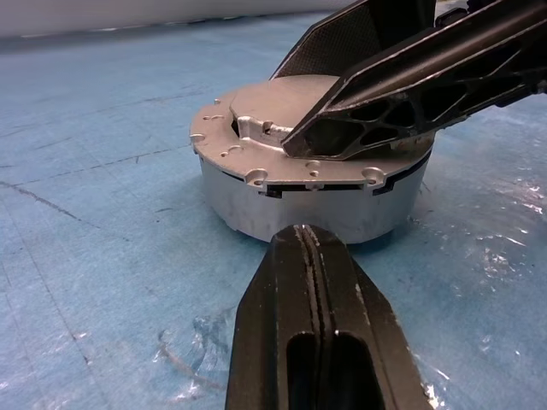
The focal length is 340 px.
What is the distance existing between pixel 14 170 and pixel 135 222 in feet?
0.297

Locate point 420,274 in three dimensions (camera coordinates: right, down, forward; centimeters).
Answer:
(5.3, 2.4, 11.9)

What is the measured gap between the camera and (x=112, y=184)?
167 mm

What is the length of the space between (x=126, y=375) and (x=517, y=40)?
128mm

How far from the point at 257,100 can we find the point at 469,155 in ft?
0.453

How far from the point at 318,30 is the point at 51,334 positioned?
14.9cm

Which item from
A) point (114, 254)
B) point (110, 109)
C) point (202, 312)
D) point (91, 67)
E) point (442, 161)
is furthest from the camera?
point (91, 67)

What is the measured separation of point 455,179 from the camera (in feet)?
0.568

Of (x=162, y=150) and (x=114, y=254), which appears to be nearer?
(x=114, y=254)

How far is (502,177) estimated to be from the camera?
17.6cm

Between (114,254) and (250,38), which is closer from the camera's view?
(114,254)

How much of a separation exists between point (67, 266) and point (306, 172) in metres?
0.093

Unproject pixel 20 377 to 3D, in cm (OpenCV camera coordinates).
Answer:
(-6.7, 4.6, 8.8)

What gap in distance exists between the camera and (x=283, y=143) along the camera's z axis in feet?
0.351

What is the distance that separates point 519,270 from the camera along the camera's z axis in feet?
0.398

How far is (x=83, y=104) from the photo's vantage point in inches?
10.11

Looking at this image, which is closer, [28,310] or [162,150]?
[28,310]

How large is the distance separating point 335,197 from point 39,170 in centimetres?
16.2

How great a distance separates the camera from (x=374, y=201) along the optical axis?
0.108 meters

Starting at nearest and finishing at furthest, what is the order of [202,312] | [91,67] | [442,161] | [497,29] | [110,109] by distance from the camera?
[497,29] → [202,312] → [442,161] → [110,109] → [91,67]

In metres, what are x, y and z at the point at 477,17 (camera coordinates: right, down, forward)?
(0.050, -0.046, 0.079)

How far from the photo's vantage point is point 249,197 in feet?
0.362

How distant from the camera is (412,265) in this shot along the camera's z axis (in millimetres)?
123
